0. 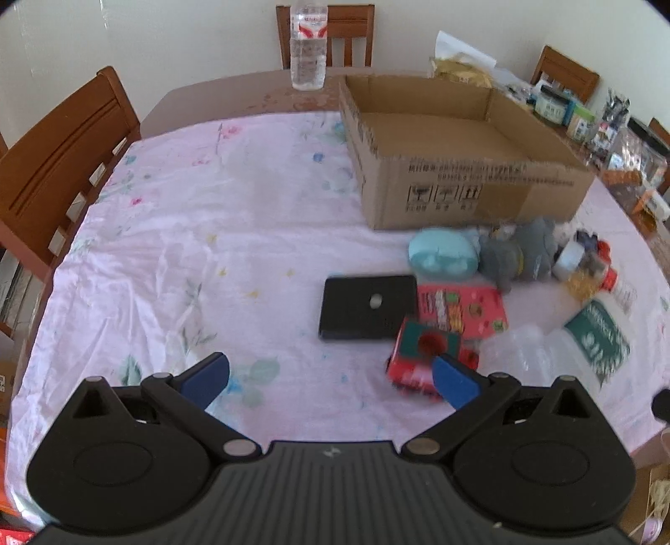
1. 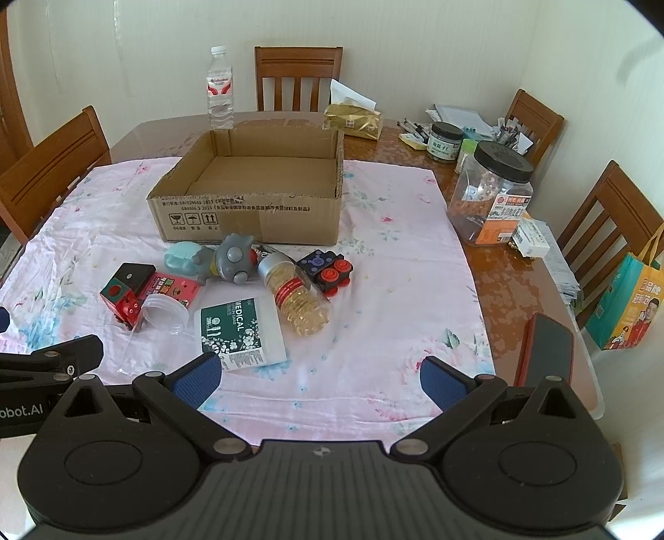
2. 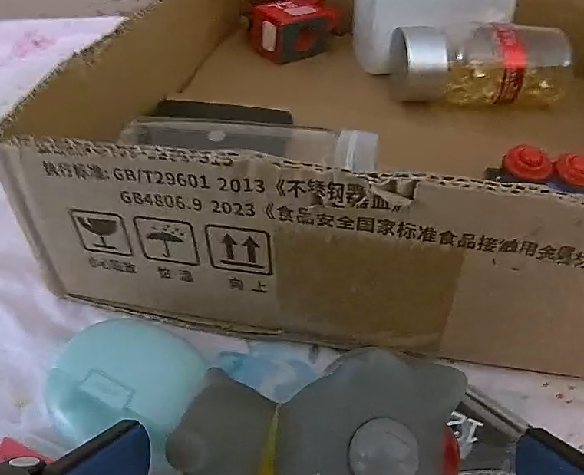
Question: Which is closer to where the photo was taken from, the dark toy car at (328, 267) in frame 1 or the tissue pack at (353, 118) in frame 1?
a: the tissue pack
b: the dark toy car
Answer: b

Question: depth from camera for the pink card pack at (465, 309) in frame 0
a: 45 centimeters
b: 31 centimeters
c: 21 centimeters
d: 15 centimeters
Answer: c

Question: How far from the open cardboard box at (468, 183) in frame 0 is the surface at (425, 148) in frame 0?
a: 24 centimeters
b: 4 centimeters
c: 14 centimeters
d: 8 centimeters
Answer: c

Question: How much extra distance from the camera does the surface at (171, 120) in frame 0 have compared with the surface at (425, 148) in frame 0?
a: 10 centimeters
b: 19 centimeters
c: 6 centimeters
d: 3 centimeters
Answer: a

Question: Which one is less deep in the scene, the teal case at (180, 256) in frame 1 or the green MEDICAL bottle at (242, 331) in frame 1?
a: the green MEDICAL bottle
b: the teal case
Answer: a

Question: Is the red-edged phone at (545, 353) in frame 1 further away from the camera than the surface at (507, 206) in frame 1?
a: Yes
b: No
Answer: b

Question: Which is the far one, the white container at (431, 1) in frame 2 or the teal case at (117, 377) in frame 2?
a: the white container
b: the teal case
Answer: a

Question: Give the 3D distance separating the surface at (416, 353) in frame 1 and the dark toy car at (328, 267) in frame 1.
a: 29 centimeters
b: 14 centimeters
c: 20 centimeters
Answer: b

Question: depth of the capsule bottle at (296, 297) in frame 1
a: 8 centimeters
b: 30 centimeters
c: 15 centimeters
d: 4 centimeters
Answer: b

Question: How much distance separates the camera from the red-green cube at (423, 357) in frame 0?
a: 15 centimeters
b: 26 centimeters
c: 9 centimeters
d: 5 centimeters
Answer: a

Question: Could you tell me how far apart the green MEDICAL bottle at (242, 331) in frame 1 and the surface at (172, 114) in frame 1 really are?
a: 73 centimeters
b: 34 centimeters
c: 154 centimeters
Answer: c

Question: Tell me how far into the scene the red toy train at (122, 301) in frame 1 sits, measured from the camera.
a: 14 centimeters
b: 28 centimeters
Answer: b

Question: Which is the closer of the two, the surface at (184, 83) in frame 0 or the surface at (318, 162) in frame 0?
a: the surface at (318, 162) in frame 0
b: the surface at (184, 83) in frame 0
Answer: a

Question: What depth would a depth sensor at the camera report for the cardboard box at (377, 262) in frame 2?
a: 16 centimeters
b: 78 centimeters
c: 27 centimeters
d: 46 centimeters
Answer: a

